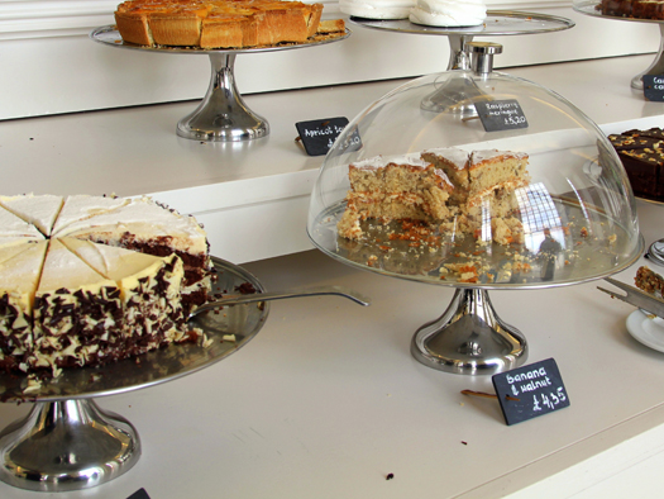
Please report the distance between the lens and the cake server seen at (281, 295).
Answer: Approx. 39.9 in
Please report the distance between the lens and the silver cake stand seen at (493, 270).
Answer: Approx. 43.6 in
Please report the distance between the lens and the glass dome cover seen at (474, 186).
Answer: Approx. 45.9 in
